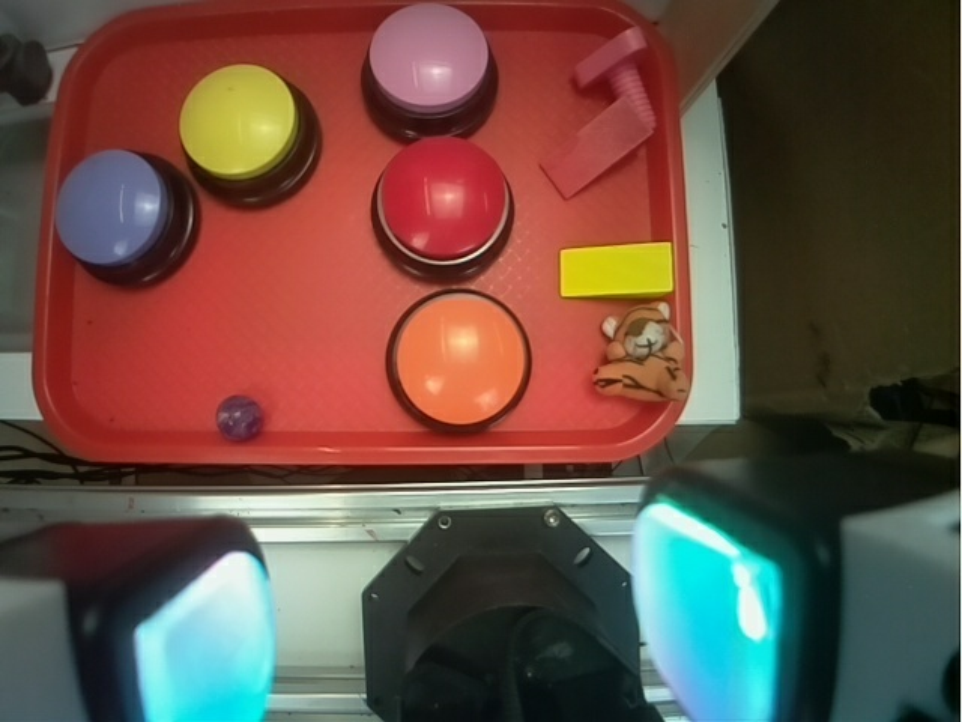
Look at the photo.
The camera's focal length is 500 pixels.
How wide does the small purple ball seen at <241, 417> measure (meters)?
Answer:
I'd say 0.026 meters.
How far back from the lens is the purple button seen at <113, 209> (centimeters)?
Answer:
I'd say 27.4 centimeters.
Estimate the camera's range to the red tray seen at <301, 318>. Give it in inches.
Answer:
The camera is 12.0 inches from the red tray seen at <301, 318>.
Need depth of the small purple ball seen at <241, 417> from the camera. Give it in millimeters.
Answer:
Maybe 281 millimeters.
